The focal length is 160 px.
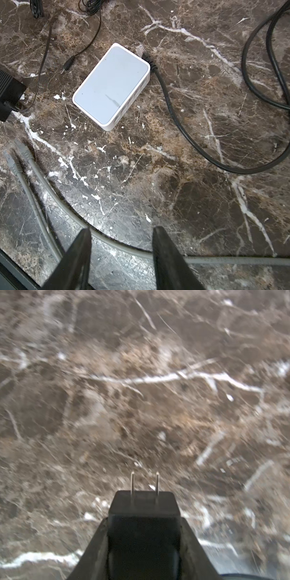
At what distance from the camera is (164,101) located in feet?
0.77

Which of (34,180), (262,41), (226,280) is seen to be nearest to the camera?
(226,280)

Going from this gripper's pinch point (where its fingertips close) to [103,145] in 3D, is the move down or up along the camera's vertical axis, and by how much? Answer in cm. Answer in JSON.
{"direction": "up", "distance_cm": 4.9}

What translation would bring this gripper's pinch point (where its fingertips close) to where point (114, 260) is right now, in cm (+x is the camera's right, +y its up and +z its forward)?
(-2.5, -8.5, 10.7)

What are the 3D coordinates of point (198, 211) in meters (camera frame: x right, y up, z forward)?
(0.063, -0.076, 0.209)

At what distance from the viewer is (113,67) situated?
0.731 ft

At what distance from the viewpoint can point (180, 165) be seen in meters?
0.22

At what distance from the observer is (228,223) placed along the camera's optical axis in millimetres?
207

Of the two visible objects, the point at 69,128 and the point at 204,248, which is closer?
the point at 204,248

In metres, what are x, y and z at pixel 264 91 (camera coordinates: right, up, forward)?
(0.153, 0.066, 0.235)

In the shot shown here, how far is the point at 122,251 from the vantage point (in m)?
0.20

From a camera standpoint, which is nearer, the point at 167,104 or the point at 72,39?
the point at 167,104

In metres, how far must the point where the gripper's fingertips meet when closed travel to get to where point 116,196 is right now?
0.12

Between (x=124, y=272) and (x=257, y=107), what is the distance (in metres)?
0.26

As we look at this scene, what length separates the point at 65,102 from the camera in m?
0.24

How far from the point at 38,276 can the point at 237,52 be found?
0.39m

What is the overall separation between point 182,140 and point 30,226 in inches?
9.44

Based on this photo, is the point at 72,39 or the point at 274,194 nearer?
the point at 274,194

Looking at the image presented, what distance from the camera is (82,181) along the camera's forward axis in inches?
8.60

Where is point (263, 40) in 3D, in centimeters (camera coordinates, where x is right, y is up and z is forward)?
(16.1, 13.5, 24.8)

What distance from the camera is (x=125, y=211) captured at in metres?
0.21

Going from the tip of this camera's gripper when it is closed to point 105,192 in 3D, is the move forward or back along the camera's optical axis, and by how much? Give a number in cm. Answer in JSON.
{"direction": "forward", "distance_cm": 12.1}

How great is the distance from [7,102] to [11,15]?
18.1cm

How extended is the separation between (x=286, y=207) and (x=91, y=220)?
0.758 feet

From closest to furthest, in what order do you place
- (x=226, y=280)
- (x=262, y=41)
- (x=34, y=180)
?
(x=226, y=280) → (x=34, y=180) → (x=262, y=41)

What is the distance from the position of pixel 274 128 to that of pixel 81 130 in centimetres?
25.3

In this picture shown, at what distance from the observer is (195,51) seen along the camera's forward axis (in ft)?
0.81
